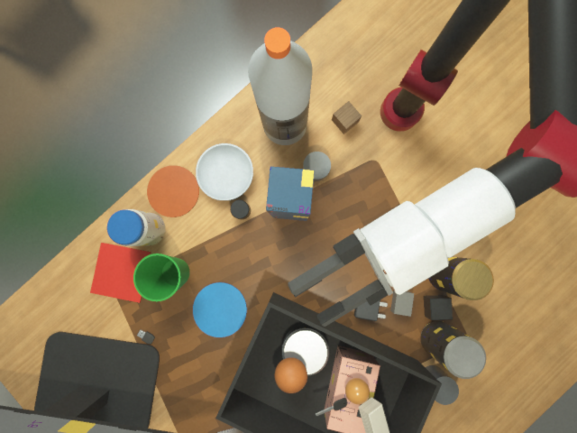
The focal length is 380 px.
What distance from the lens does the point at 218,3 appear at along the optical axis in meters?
1.62

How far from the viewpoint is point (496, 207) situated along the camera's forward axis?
33.0 centimetres

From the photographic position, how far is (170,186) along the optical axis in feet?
2.42

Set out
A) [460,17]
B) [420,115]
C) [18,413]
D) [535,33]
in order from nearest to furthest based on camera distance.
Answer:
[535,33] → [460,17] → [18,413] → [420,115]

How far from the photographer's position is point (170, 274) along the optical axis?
72.6 centimetres

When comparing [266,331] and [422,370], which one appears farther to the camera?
[266,331]

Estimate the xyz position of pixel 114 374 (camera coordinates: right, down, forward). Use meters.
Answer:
(-0.329, 0.298, 0.710)

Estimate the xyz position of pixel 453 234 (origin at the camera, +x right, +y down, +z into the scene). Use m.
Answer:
(0.146, 0.016, 0.333)

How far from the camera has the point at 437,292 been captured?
71.8 centimetres

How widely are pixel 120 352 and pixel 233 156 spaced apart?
0.43 metres

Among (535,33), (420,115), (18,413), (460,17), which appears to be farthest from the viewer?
(420,115)

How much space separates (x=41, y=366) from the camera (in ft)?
2.34

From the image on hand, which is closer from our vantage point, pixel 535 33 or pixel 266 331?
pixel 535 33

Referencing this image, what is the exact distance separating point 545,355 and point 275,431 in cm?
52.1

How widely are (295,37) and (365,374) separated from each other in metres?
1.42

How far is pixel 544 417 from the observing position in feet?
4.88

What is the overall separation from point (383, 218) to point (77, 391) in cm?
65.9

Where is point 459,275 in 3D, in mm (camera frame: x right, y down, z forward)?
(272, 94, 599)

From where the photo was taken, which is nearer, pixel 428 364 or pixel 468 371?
pixel 468 371

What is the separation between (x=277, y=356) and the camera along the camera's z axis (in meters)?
0.71

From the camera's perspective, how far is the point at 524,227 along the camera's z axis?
723mm

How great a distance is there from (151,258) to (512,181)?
1.791 feet

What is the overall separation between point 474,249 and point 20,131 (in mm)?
1790
